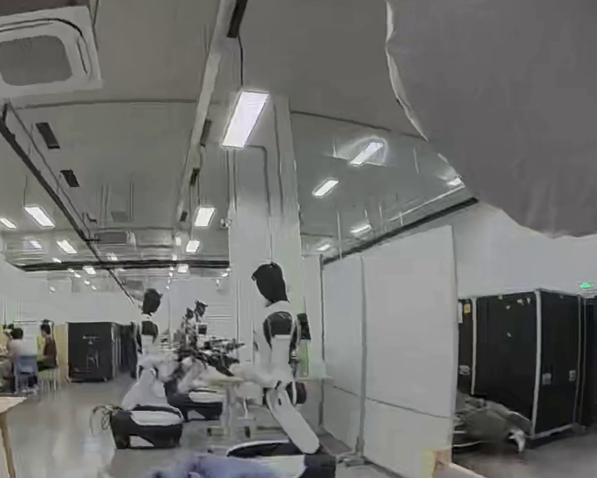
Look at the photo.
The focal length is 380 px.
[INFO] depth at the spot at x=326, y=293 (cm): 391
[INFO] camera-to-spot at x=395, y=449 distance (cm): 250
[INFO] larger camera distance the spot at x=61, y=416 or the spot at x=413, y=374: spot at x=61, y=416
